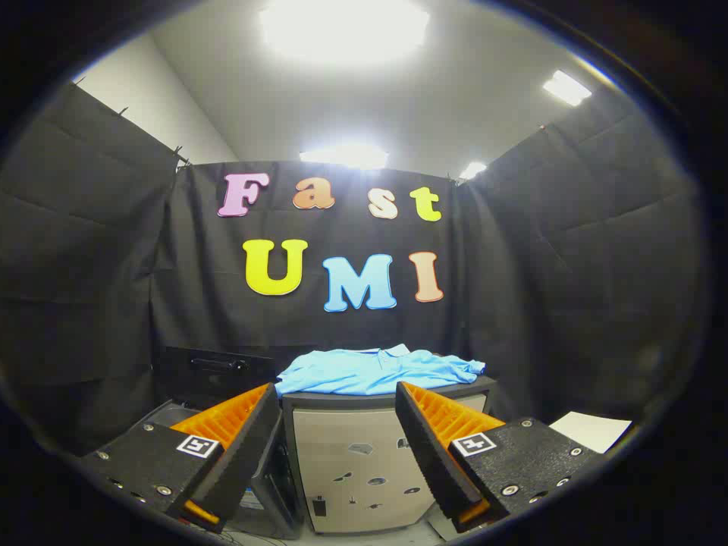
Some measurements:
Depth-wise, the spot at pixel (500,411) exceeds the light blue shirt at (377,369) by 35.1 cm.
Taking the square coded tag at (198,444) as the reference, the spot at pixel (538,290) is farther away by 78.3 cm.
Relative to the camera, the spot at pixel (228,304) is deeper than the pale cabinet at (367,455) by 69.3 cm.
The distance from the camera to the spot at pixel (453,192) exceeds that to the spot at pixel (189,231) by 39.3 cm.
